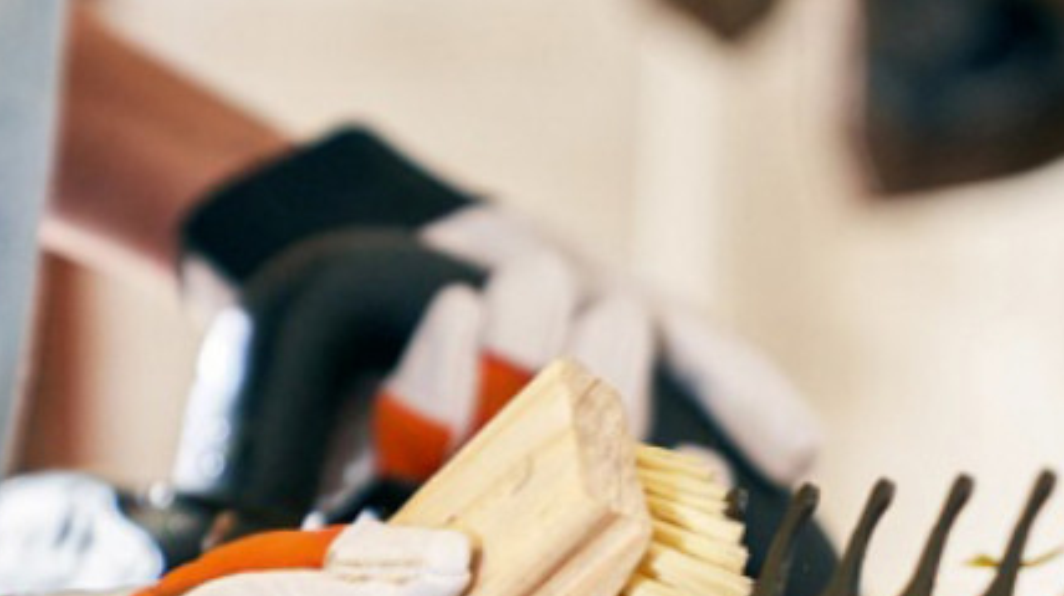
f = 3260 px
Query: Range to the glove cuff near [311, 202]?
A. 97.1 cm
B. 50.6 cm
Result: A. 97.1 cm
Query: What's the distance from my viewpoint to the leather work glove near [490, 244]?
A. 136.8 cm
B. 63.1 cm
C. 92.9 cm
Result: C. 92.9 cm
